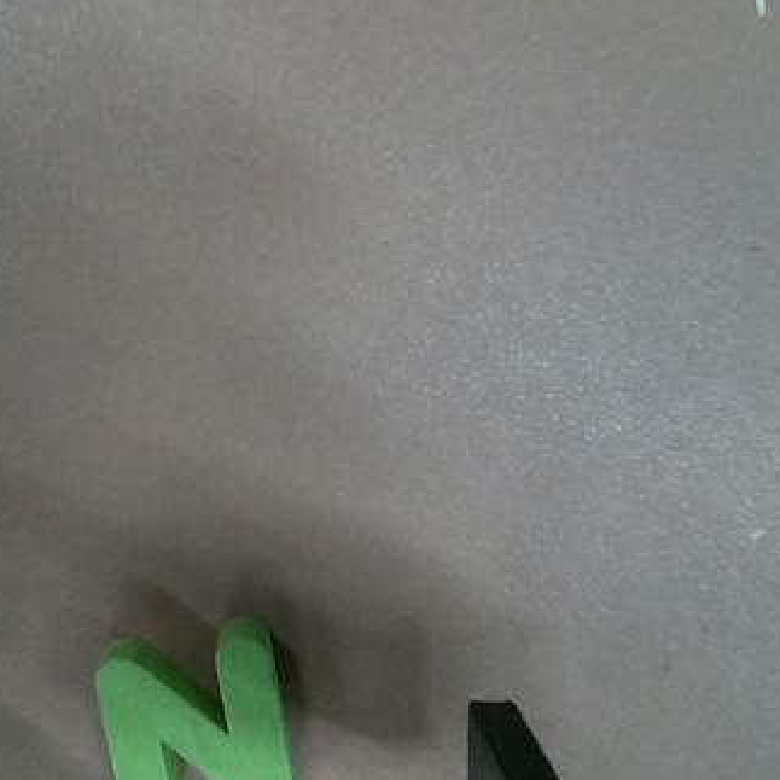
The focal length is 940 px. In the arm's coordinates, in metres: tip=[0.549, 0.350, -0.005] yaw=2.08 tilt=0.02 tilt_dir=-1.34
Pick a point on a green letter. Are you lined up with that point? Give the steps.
Green letter: pixel (165, 718)
Spot straight below the gripper: (197, 723)
Offset right in the picture ≈ -0.004 m
Offset up in the picture ≈ 0.005 m
Picture right, in the arm's axes = (cos(yaw), sin(yaw)) = (cos(2.08), sin(2.08)) = (-0.487, 0.873)
Picture up, in the arm's axes = (-sin(yaw), cos(yaw)) = (-0.873, -0.487)
Move = offset right × picture right + offset up × picture up = -0.004 × (-0.487, 0.873) + 0.005 × (-0.873, -0.487) = (-0.002, -0.006) m
New position = tip + move = (0.549, 0.350) + (-0.002, -0.006) = (0.547, 0.344) m
Length of the move = √((-0.002)² + (-0.006)²) = 0.006 m
Lined up (within 0.02 m)? 0.006 < 0.02, so yes
